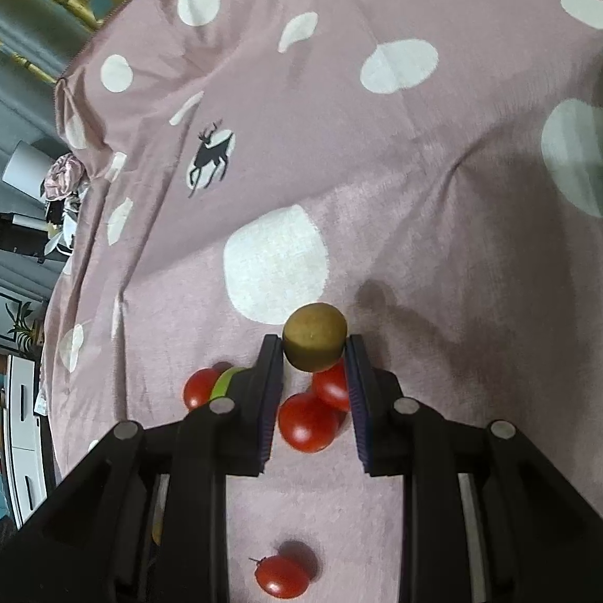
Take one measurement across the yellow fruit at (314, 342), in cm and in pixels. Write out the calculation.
Physical span ≈ 2.7 cm
Edge pixels: (314, 303), (314, 371)
Apparent span = 371 - 303 = 68 px
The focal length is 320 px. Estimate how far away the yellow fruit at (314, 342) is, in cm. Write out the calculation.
Distance from the camera = focal length * physical span / apparent span = 320 * 2.7 / 68 = 12.7 cm
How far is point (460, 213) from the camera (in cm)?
12.5
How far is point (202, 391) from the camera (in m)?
0.17
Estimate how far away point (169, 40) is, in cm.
34.8
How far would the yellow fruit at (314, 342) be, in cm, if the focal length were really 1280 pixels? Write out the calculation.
Distance from the camera = focal length * physical span / apparent span = 1280 * 2.7 / 68 = 50.8 cm
